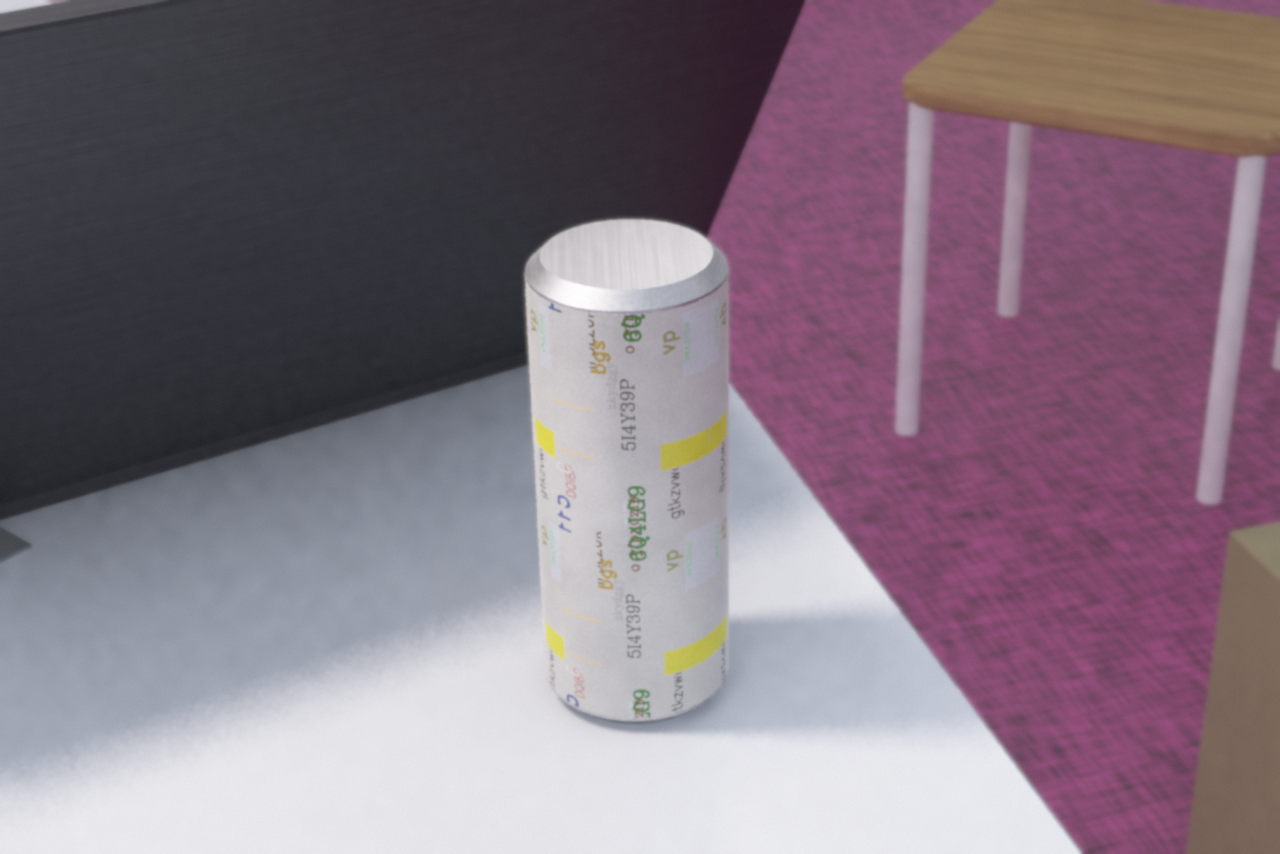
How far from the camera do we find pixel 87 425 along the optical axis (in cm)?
66.7

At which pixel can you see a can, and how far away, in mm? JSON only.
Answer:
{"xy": [631, 465], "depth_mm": 537}

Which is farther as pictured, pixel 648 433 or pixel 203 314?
pixel 203 314

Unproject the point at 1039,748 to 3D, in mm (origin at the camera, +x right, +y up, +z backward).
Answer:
(391, -315, -2032)

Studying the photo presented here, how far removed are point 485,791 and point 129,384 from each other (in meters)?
0.194

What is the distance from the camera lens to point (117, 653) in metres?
0.618

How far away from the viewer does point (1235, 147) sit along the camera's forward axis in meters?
2.222

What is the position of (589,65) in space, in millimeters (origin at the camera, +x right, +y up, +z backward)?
(-16, 112, -644)

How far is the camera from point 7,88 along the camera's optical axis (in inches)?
20.77

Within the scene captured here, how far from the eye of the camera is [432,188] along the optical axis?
0.656m

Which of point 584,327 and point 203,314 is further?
point 203,314

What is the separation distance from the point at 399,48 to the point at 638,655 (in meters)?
0.185

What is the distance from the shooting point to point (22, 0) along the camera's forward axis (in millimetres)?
1066

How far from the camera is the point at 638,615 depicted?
56.0cm

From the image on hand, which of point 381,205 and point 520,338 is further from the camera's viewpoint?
point 520,338

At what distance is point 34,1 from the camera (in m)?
1.061

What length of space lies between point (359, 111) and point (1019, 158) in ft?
7.415

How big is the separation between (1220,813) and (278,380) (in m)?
1.310
